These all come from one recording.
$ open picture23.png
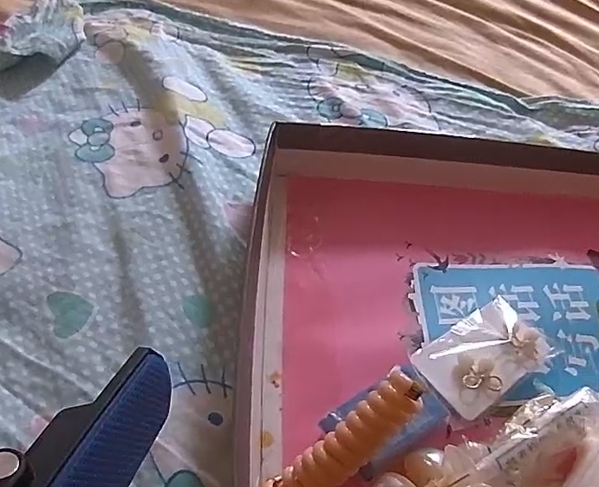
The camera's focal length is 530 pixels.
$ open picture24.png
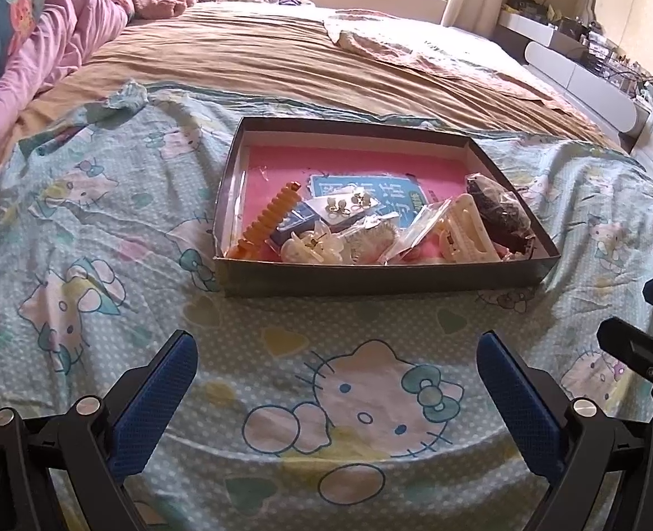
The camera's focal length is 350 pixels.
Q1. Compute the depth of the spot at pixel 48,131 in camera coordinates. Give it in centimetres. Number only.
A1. 35.6

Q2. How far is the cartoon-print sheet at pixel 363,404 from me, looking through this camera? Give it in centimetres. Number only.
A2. 20.5

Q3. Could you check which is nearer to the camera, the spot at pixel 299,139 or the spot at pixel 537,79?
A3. spot at pixel 299,139

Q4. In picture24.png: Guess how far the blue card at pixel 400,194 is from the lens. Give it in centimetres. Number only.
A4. 35.6

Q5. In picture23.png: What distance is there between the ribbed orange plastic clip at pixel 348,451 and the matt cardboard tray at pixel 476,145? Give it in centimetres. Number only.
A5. 20.1

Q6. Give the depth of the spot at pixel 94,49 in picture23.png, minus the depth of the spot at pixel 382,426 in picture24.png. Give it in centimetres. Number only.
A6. 21.4

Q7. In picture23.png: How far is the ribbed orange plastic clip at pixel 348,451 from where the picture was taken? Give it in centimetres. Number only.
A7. 17.9

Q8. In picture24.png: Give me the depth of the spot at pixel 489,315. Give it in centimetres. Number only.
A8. 26.8

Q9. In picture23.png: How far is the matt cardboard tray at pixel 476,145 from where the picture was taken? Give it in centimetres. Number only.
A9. 30.2

